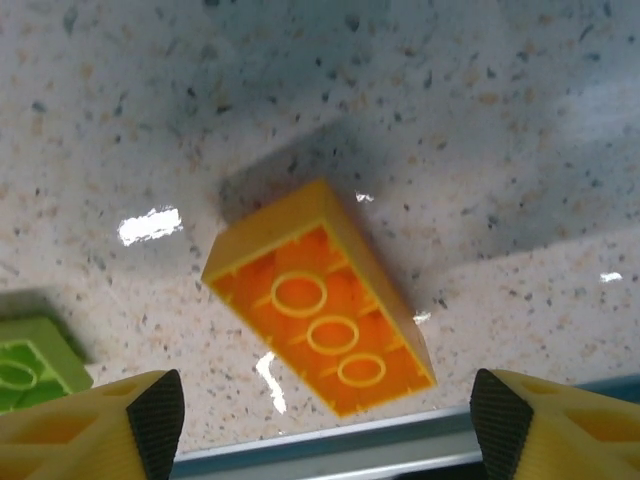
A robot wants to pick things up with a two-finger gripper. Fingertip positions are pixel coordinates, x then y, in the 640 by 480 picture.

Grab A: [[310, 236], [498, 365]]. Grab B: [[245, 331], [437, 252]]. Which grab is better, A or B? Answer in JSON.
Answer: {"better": "B", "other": "finger_hits_object"}

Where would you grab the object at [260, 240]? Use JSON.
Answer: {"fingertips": [[204, 206], [424, 350]]}

